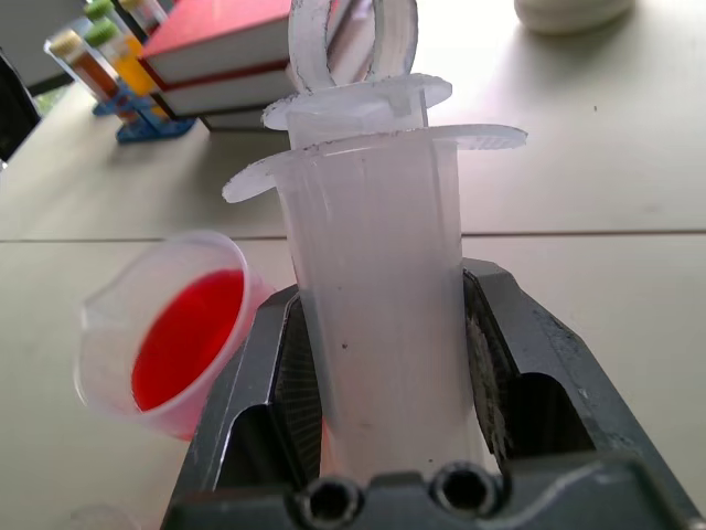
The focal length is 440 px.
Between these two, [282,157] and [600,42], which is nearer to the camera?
[282,157]

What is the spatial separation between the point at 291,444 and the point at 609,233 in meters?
0.24

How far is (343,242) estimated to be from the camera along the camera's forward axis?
2.98 inches

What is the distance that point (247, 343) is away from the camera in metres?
0.07

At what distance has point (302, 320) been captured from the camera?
85mm

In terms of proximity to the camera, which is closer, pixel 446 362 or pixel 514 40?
pixel 446 362

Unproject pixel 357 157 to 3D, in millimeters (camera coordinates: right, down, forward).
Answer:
(2, -18, 72)

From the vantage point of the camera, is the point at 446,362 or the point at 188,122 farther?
the point at 188,122

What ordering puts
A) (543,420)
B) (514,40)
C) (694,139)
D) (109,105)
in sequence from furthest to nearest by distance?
(109,105)
(514,40)
(694,139)
(543,420)

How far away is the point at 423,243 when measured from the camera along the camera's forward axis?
0.08 m

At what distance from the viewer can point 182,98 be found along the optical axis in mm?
425

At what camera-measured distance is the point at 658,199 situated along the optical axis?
9.50 inches

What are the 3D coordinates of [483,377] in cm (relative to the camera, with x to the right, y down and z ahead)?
(2.3, 1.9, 7.4)

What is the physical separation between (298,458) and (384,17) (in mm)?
75

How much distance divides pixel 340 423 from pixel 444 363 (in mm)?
23

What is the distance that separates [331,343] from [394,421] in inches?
0.76

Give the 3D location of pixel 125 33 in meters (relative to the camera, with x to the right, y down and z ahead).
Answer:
(-0.247, -0.261, 0.489)

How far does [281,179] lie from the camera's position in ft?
0.25

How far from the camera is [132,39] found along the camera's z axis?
1.615ft

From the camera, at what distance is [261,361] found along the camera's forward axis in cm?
6.8

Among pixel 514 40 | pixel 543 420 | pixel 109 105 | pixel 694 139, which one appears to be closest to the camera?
pixel 543 420

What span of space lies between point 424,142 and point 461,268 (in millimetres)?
25
